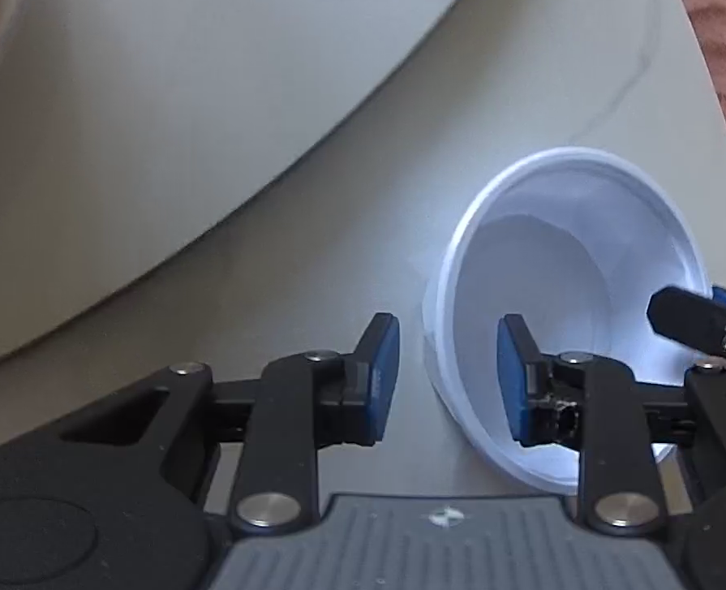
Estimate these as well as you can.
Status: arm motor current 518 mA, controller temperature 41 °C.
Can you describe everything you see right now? My black gripper with blue-padded fingertips is open at the bottom of the view, with one finger over the opening of an empty white cup-like container. The container is on a pale surface, and a large, light-coloured piece with a curved edge fills the upper left. A bit of reddish-pink shows at the upper right corner.
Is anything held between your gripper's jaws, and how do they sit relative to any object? Nothing gripped; jaws straddle a cup's rim
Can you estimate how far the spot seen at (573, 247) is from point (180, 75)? Approximately 14.4 centimeters.
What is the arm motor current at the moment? The arm motor current is 518 mA.
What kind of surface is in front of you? A pale, smooth tabletop
